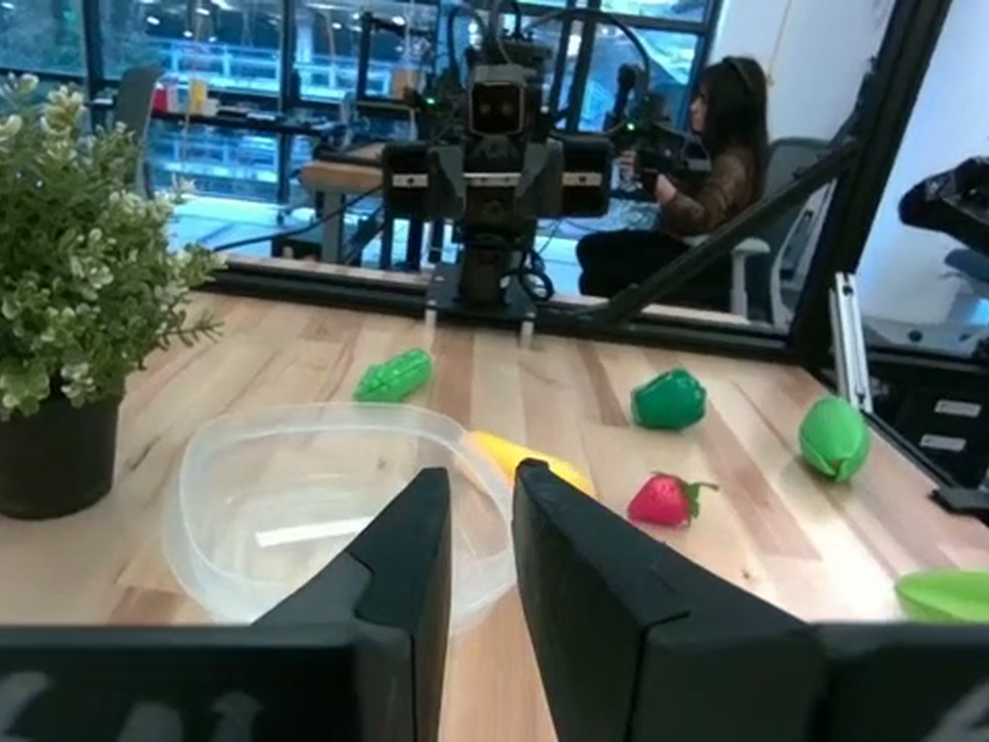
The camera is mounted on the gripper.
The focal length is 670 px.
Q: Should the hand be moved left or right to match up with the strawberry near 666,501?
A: right
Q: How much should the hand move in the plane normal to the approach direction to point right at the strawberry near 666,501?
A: right: 5.9 inches, then down: 6.4 inches
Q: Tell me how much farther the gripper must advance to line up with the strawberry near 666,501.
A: 10.8 inches
